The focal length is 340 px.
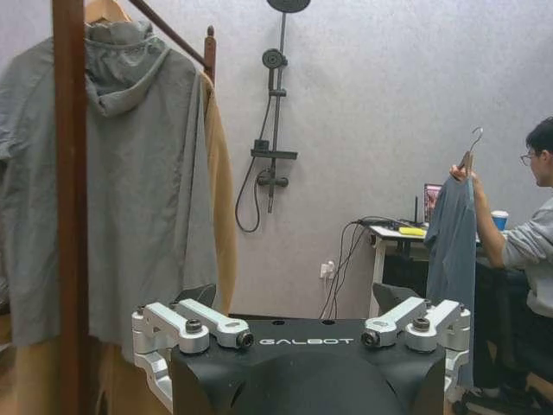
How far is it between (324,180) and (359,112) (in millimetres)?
465

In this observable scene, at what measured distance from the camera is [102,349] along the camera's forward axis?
0.77 metres

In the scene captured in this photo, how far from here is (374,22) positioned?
2.03 m

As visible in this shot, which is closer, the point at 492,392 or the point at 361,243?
the point at 492,392

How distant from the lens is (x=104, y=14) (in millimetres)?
688

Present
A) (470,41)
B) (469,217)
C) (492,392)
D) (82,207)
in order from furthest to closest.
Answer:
(470,41) → (492,392) → (469,217) → (82,207)

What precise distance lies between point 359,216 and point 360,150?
419 mm

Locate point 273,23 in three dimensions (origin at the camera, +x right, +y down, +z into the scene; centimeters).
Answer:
(-3.0, -114.2, 204.6)

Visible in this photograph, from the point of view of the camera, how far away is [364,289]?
219.3cm

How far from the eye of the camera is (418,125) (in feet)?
6.88

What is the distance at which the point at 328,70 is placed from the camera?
2.07m

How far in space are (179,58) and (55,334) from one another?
0.66m

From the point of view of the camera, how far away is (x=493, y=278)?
49.79 inches

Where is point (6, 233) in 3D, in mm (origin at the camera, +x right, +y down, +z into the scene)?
(-569, 45, 704)

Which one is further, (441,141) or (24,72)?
(441,141)

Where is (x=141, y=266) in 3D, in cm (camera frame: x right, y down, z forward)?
(-27.8, 11.0, 68.7)

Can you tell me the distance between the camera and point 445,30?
2029 millimetres

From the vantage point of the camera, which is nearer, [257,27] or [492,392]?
[492,392]

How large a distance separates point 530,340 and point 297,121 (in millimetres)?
1574

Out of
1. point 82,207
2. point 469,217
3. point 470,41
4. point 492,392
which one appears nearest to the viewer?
point 82,207

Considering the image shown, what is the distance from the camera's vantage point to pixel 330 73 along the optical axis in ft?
6.80

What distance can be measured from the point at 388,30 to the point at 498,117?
86.0 centimetres

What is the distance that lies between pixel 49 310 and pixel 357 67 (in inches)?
78.03
